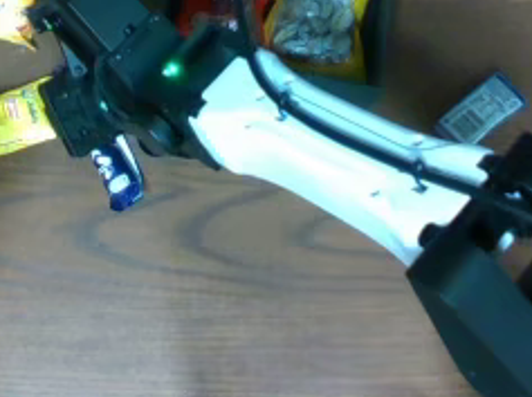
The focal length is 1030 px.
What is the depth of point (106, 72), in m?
0.73
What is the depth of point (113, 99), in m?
0.71
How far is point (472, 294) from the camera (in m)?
0.44
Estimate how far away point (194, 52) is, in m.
0.62
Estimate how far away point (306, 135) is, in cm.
53.8
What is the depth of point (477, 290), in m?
0.44
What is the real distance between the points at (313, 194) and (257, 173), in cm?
4.9
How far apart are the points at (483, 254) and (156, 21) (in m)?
0.28
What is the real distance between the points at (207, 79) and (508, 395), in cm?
23.4
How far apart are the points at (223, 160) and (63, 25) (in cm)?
14.6
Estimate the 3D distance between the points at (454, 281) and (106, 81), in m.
0.34
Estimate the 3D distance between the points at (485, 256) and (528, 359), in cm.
5.2
